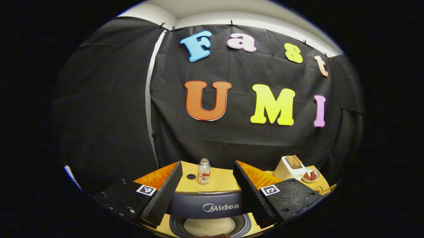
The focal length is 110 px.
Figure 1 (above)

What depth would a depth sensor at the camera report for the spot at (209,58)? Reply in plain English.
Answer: From the viewpoint of this photo, the spot at (209,58) is 60.2 centimeters away.
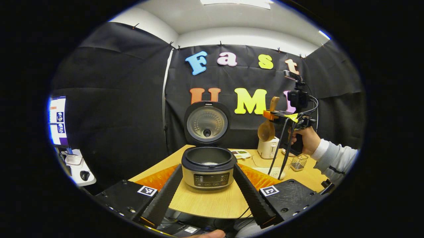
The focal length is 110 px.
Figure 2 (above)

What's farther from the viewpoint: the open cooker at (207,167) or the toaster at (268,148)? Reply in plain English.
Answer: Looking at the open cooker at (207,167) and the toaster at (268,148), the one further back is the toaster.
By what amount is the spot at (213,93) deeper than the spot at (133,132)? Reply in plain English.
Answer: In this image, the spot at (213,93) is behind the spot at (133,132) by roughly 27.4 centimeters.
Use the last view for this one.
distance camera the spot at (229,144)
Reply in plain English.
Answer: The camera's distance to the spot at (229,144) comes out to 98.0 centimeters.
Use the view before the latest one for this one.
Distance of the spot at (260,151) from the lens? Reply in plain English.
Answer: The camera is separated from the spot at (260,151) by 64.7 centimeters.
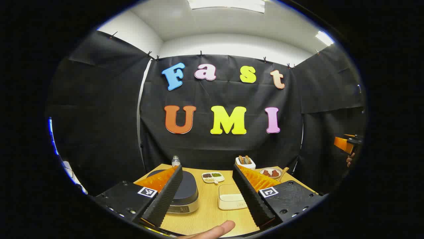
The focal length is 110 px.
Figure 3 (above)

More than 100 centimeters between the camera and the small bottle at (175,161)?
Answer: no
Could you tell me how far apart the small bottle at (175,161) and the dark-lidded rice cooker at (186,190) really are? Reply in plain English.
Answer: Going straight from the small bottle at (175,161) to the dark-lidded rice cooker at (186,190) covers 37.2 centimeters.
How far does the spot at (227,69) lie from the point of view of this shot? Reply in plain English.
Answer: The distance between the lens and the spot at (227,69) is 94.5 centimeters.
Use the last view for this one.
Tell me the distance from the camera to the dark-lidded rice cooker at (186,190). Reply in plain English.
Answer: The dark-lidded rice cooker at (186,190) appears at a camera distance of 33.4 centimeters.
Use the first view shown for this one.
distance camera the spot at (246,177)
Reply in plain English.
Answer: The spot at (246,177) is at a depth of 9.4 centimeters.
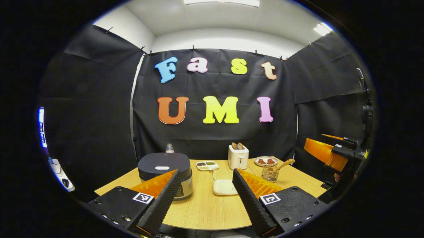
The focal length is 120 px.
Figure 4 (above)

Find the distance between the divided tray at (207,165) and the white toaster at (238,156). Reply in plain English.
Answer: A string stretched from the divided tray at (207,165) to the white toaster at (238,156) would measure 24.7 centimeters.
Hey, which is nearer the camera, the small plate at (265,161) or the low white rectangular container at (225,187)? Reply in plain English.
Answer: When the small plate at (265,161) and the low white rectangular container at (225,187) are compared by distance to the camera, the closer is the low white rectangular container.
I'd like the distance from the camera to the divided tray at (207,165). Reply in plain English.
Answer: From where the picture was taken, the divided tray at (207,165) is about 74.4 centimeters away.
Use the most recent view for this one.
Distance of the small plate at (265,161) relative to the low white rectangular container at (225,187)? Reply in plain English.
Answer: Straight-line distance, the low white rectangular container at (225,187) to the small plate at (265,161): 46.1 centimeters.
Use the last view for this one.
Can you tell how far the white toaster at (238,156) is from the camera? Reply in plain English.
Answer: From where the picture was taken, the white toaster at (238,156) is about 65.4 centimeters away.
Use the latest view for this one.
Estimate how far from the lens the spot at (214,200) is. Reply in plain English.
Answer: In camera coordinates, the spot at (214,200) has a depth of 34.7 centimeters.
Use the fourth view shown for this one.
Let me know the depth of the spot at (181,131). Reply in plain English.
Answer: The estimated depth of the spot at (181,131) from the camera is 99.3 centimeters.
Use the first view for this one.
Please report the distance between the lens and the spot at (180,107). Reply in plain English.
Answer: The spot at (180,107) is at a depth of 68.6 centimeters.
